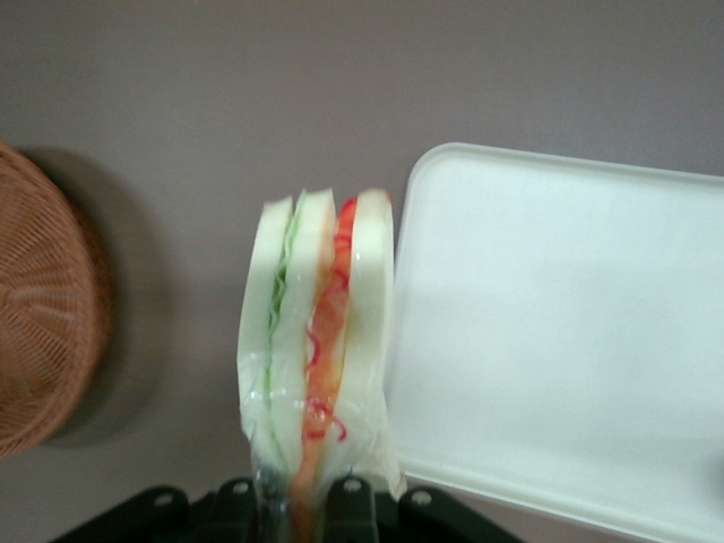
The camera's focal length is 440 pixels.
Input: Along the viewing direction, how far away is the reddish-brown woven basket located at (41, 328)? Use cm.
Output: 40.8 cm
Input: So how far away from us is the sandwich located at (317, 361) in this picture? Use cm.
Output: 14.0 cm
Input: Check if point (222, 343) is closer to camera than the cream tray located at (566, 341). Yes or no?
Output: no
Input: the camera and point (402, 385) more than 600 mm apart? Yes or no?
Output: no
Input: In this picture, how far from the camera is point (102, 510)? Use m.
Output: 0.433 m
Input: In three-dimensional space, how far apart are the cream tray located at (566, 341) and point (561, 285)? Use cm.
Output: 4.2 cm
